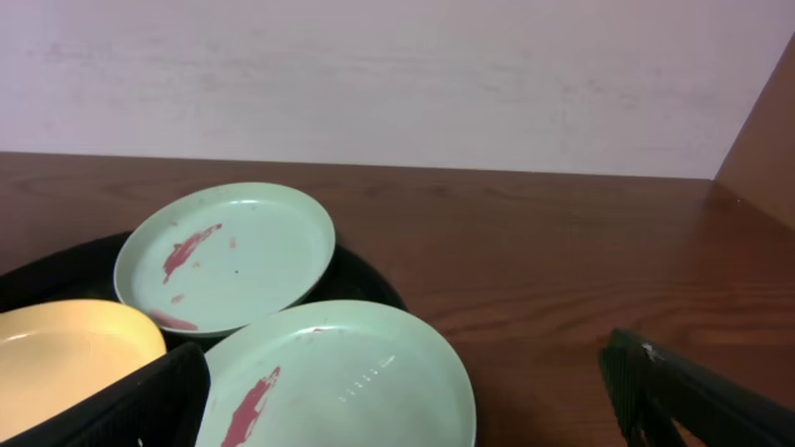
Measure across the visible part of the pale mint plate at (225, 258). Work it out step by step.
Actual size ≈ 17.9 cm
Edges: (121, 301), (325, 213)
Size in pixels = √((325 - 121)² + (301 - 213)²) = 222 px
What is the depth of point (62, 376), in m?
0.265
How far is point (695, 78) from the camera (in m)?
0.523
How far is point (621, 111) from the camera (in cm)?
54.4
